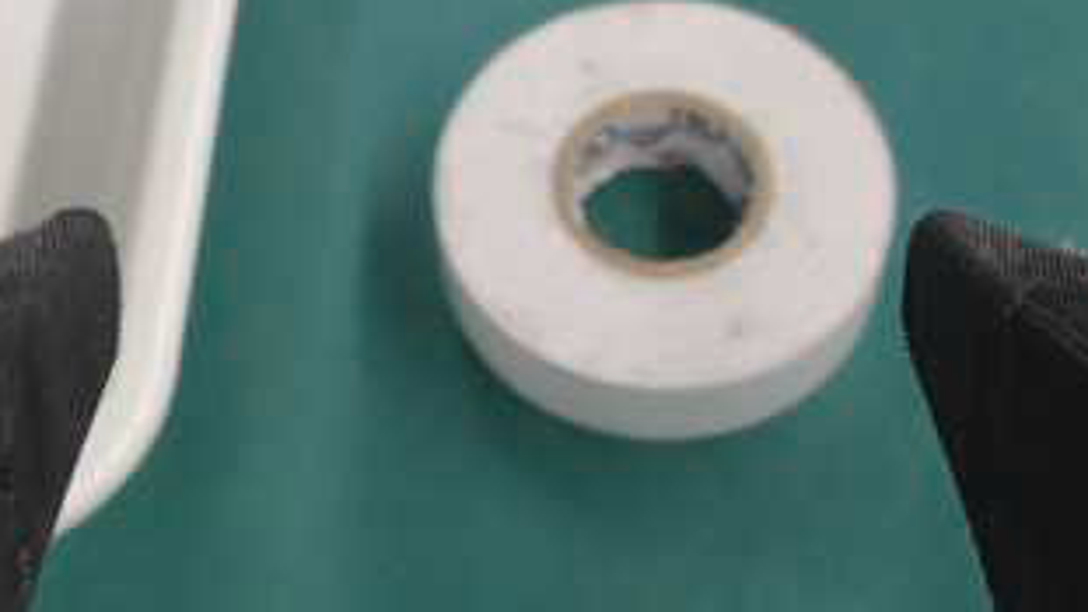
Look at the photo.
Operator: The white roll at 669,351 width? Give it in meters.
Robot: 0.075 meters
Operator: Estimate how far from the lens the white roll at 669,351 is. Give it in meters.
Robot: 0.355 meters
